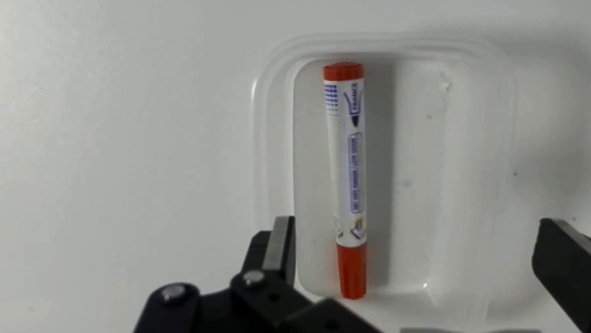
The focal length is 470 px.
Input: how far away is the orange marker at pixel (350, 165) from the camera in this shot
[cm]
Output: About 24.3cm.
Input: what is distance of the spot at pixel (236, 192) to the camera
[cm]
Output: About 26.5cm.
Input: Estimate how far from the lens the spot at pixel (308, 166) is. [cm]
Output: About 25.9cm.
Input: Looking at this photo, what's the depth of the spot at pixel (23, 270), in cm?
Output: About 28.7cm.
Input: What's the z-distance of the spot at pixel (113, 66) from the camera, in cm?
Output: About 24.8cm.
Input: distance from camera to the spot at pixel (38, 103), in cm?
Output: About 25.6cm.
